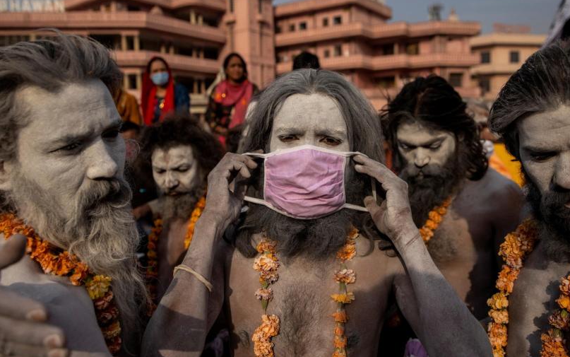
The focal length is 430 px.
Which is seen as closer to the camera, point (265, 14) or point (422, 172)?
point (422, 172)

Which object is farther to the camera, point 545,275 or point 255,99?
point 255,99

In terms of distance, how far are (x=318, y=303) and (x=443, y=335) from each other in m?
0.73

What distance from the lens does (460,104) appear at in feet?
13.8

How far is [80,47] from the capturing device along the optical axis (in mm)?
1988

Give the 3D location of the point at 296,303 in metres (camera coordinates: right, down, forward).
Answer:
(0.07, 0.73, 2.53)

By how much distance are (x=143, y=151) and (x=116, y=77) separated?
106 inches

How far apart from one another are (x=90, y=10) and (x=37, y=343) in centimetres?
3956

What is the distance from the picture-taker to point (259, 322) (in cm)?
251

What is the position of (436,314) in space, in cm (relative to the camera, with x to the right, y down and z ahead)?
(75, 67, 211)

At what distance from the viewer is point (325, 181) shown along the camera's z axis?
2518 mm

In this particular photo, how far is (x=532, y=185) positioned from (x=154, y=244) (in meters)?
3.53

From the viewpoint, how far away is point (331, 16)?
3825 centimetres

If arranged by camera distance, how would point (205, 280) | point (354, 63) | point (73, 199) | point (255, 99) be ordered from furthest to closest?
1. point (354, 63)
2. point (255, 99)
3. point (205, 280)
4. point (73, 199)

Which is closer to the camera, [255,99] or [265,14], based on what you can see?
[255,99]

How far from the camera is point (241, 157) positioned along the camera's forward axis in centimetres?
262

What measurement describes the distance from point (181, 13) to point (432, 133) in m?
38.1

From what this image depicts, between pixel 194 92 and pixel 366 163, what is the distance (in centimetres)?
3529

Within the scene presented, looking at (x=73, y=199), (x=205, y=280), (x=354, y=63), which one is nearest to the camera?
(x=73, y=199)

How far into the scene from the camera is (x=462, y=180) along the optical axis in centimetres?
423

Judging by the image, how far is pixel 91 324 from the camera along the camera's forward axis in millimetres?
1633

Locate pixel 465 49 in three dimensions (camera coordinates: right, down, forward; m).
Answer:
(15.86, -11.32, 37.20)

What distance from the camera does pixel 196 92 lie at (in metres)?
36.4
